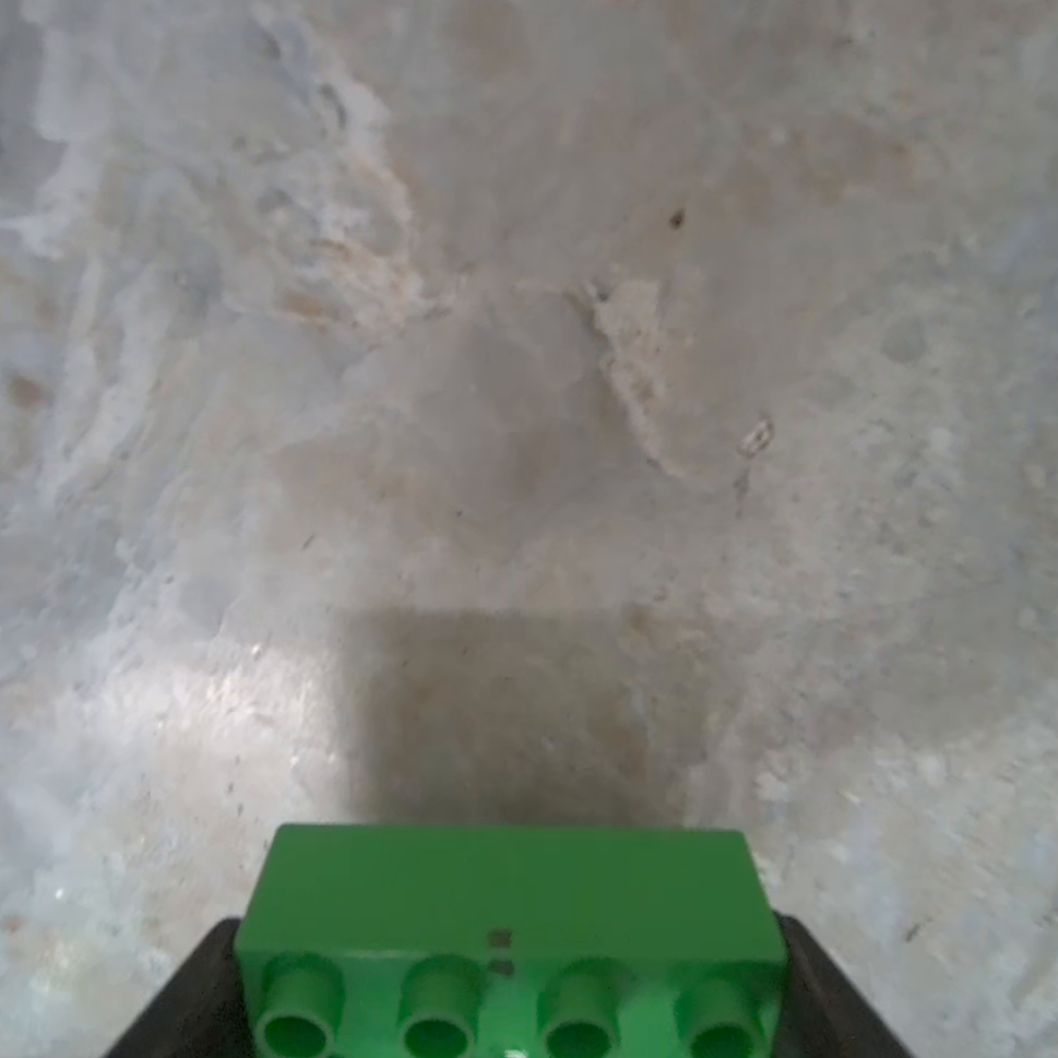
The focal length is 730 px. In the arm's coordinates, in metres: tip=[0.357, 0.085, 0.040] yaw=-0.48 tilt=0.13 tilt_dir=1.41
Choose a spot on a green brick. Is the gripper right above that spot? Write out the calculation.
Green brick: pixel (504, 894)
Going straight down, the gripper lands at: (497, 951)
Gap right in the image ~ 0.001 m
Gap up in the image ~ 0.014 m
Image right, in the arm's axes = (cos(yaw), sin(yaw)) = (cos(-0.48), sin(-0.48)) = (0.887, -0.462)
Image up, in the arm's axes = (-sin(yaw), cos(yaw)) = (0.462, 0.887)
Move = gap right * image right + gap up * image up = 0.001 * (0.887, -0.462) + 0.014 * (0.462, 0.887) = (0.007, 0.012) m
Goal = tip + move = (0.357, 0.085) + (0.007, 0.012) = (0.364, 0.097) m
Length of the move = sqrt(0.007**2 + 0.012**2) = 0.014 m
Lined up (within 0.02 m)? 0.014 < 0.02, so yes
